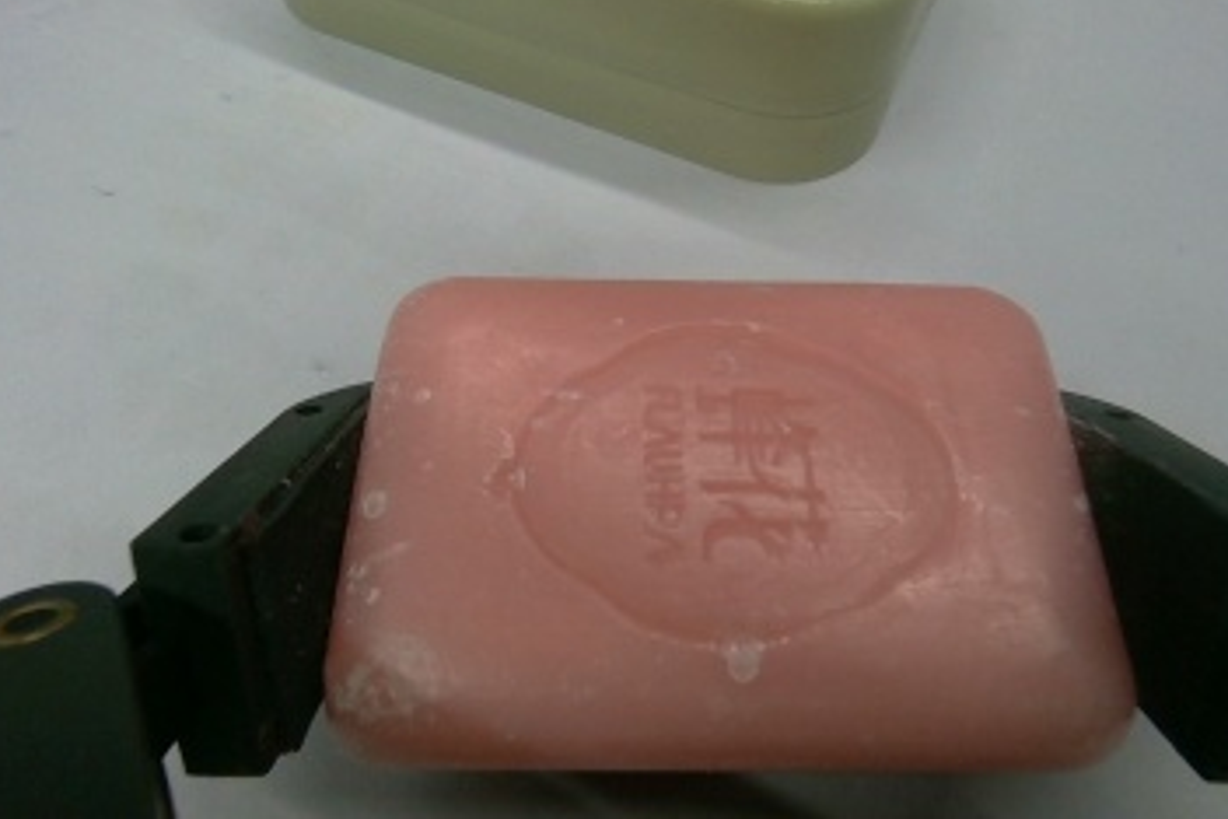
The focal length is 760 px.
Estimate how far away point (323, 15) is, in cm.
14.3
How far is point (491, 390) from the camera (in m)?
0.075
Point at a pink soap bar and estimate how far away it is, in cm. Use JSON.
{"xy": [722, 554], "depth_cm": 6.8}
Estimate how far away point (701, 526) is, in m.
0.069
